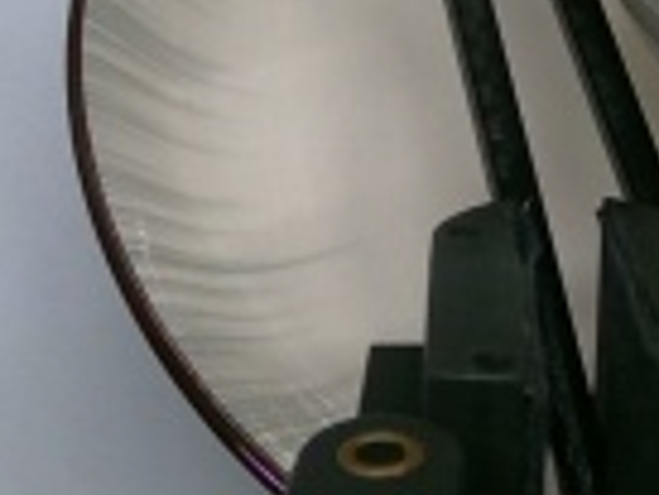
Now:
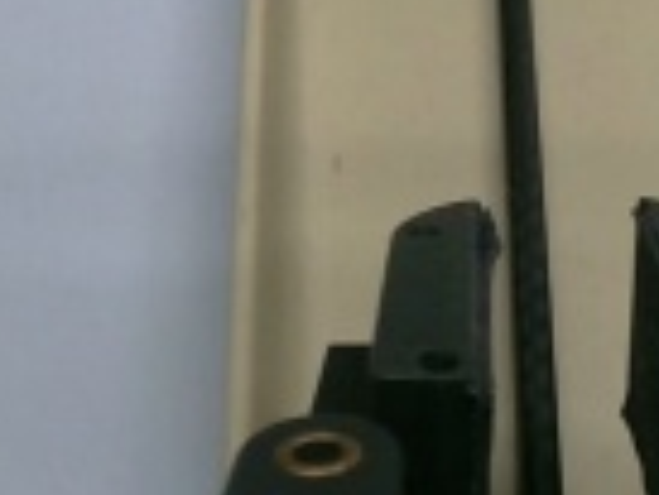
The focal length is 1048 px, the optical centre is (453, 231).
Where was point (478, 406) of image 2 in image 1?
on the gripper
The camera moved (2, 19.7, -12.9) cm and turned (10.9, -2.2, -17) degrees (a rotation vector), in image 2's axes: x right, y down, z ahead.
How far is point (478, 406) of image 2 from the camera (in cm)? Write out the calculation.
Same point in image 1: it moves with the camera, so can't triangulate
Estimated depth ≈ 7.2 cm
